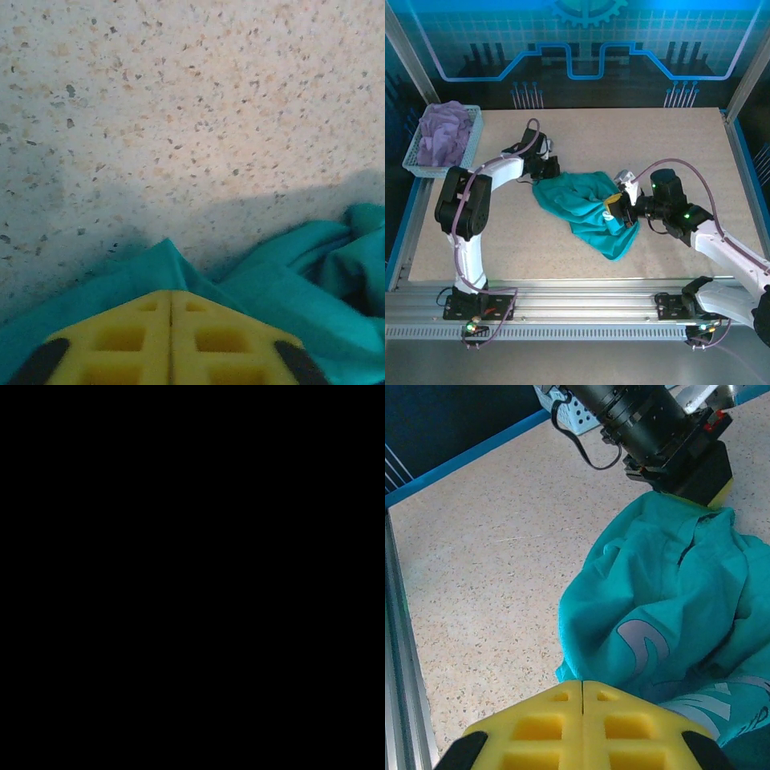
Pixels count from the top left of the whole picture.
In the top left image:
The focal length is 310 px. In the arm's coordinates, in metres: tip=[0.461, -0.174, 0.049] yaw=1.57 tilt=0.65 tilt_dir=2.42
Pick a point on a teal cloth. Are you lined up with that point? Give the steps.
Teal cloth: pixel (165, 258)
Spot straight below the gripper: (131, 277)
Offset right in the picture ≈ 0.003 m
Offset up in the picture ≈ 0.012 m
Picture right, in the arm's axes = (cos(yaw), sin(yaw)) = (cos(1.57), sin(1.57)) = (0.001, 1.000)
Picture up, in the arm's axes = (-sin(yaw), cos(yaw)) = (-1.000, 0.001)
Move = offset right × picture right + offset up × picture up = 0.003 × (0.001, 1.000) + 0.012 × (-1.000, 0.001) = (-0.012, 0.003) m
Goal = tip + move = (0.461, -0.174) + (-0.012, 0.003) = (0.449, -0.171) m
Distance to move = √((-0.012)² + 0.003²) = 0.012 m
Lined up (within 0.02 m)? 0.012 < 0.02, so yes
